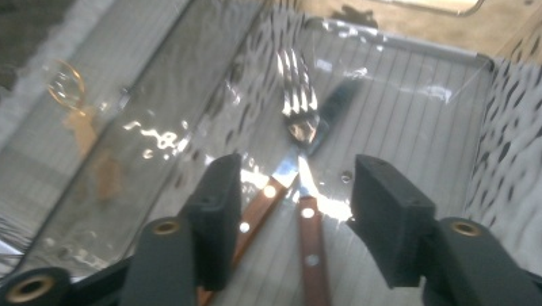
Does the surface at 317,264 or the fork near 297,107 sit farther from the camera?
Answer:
fork near 297,107
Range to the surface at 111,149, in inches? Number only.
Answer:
6.0
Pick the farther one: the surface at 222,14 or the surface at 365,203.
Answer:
surface at 222,14
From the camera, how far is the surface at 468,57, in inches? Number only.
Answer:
8.7
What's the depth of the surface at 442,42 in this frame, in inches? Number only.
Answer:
8.8
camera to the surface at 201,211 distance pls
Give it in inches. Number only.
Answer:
2.9
